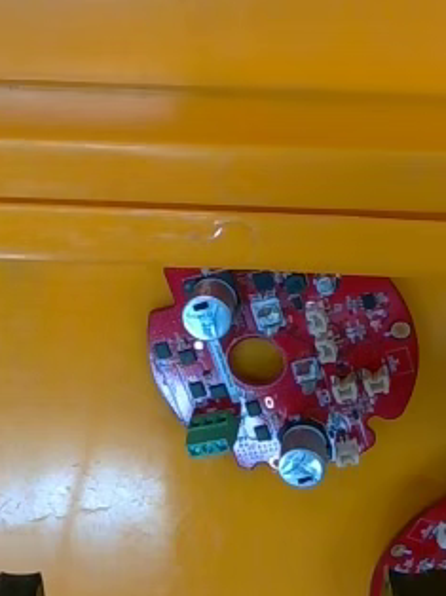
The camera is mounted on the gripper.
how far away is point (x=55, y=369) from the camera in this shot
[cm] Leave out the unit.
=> 27
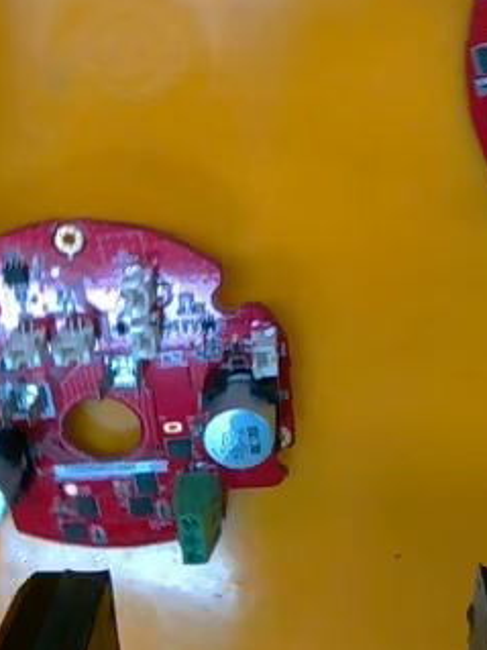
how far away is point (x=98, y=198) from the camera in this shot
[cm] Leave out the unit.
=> 19
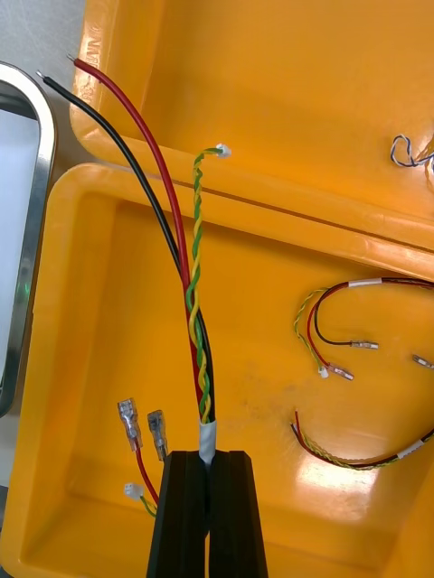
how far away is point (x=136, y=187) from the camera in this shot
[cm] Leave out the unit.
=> 19
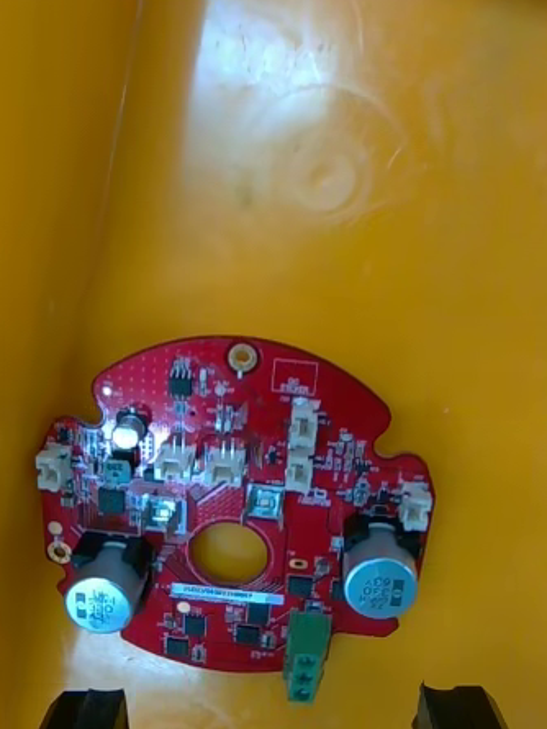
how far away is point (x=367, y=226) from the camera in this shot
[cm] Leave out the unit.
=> 15
